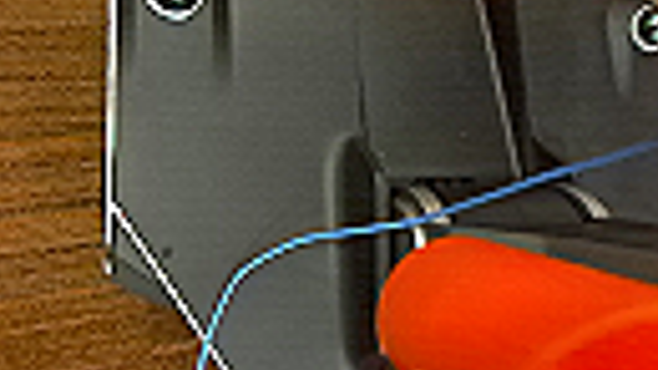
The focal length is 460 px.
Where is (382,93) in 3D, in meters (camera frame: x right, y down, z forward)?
(0.056, -0.097, 0.491)

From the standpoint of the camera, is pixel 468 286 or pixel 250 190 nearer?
pixel 468 286

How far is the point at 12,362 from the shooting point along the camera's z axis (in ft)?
2.010

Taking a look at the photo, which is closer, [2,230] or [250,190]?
[250,190]

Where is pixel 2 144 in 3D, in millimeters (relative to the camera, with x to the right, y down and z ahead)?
(-382, -48, 525)

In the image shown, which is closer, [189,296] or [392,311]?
[392,311]

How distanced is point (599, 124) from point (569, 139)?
0.049m

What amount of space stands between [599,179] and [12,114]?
26.17 inches

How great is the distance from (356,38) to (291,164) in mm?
146

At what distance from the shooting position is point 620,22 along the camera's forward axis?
55.1 centimetres

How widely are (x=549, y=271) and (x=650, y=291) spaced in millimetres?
27

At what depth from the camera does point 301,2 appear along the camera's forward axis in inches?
17.47

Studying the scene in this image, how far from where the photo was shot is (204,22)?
415 millimetres

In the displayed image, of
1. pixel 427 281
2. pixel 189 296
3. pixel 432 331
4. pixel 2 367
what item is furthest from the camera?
pixel 2 367

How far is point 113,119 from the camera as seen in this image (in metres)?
0.386

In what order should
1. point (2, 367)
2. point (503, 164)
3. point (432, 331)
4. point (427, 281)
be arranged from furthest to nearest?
1. point (2, 367)
2. point (503, 164)
3. point (427, 281)
4. point (432, 331)

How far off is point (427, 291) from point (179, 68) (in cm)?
33.2

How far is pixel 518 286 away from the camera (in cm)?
13.9

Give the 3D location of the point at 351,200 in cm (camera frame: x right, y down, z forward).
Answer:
(2.0, 1.4, 41.9)

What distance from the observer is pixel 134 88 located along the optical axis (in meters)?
0.394

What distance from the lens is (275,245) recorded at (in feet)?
1.315

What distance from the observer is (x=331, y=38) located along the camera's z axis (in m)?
0.447

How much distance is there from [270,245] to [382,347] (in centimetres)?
25.1
